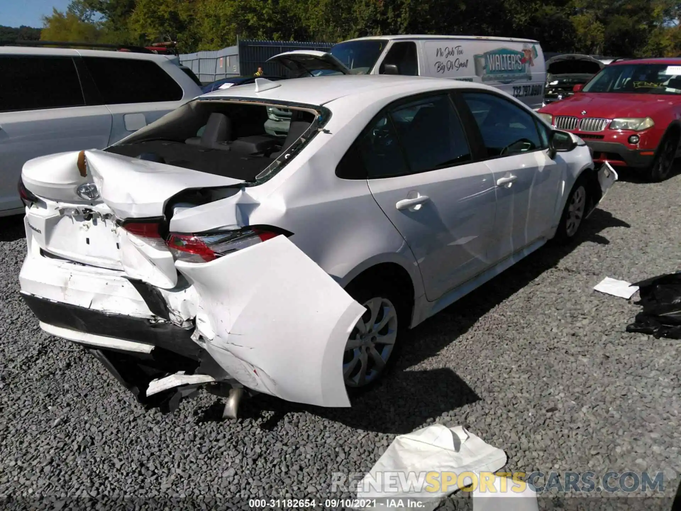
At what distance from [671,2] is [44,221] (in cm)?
6063

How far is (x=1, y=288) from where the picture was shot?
4.27 m

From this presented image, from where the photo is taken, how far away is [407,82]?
3.34 m

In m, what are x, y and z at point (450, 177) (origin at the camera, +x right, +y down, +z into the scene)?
(0.65, -0.46, 3.21)

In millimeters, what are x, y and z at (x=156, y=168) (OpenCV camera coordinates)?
(-829, -392, 2430)

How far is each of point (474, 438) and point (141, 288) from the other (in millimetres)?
1697

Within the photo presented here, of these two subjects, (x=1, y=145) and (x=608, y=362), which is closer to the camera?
(x=608, y=362)

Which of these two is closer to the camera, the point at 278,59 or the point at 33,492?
the point at 33,492

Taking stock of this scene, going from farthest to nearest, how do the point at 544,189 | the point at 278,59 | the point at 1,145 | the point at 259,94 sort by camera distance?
1. the point at 278,59
2. the point at 1,145
3. the point at 544,189
4. the point at 259,94

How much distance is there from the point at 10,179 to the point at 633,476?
5480 millimetres

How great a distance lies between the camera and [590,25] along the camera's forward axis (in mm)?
39125

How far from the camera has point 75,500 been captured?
2275 millimetres

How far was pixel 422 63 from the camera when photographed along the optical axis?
8.99 meters

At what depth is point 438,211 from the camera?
3072 mm

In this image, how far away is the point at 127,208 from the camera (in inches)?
86.6

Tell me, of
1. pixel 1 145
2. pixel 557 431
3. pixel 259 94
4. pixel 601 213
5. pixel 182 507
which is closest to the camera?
pixel 182 507

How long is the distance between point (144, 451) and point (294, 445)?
71 cm

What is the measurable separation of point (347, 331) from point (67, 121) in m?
4.44

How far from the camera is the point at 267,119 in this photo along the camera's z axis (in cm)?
345

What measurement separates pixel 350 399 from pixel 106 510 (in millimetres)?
1211

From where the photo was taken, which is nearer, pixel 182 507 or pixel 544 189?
pixel 182 507

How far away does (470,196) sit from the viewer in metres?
3.32

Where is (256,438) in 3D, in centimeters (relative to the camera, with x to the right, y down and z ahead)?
(-41, 89, 263)
